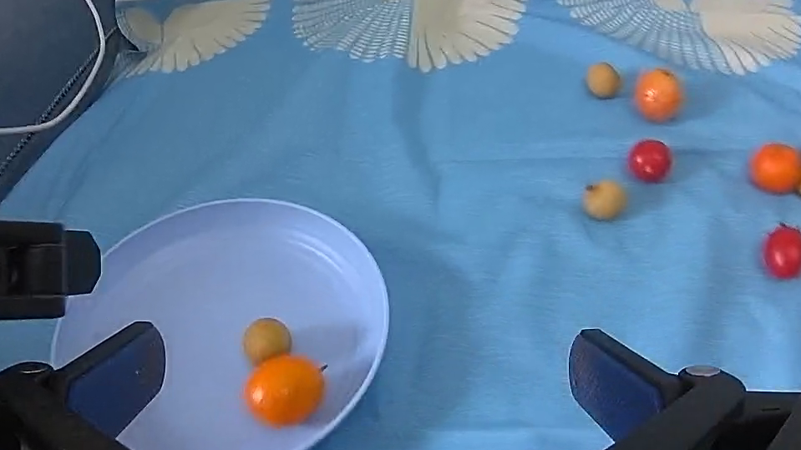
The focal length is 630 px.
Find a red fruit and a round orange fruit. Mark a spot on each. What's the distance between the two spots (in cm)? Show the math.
Red fruit: at (784, 244), depth ~ 31.5 cm
Round orange fruit: at (283, 391), depth ~ 29.1 cm
Offset across the image ~ 29.8 cm
Depth offset = 31.5 - 29.1 = 2.4 cm
Total distance = sqrt(offset across the image**2 + depth offset**2) = sqrt(29.8**2 + 2.4**2) = 29.9 cm
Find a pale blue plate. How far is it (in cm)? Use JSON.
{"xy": [205, 270], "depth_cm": 38.0}
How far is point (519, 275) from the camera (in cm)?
35.6
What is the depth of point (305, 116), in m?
0.494
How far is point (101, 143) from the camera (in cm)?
51.1
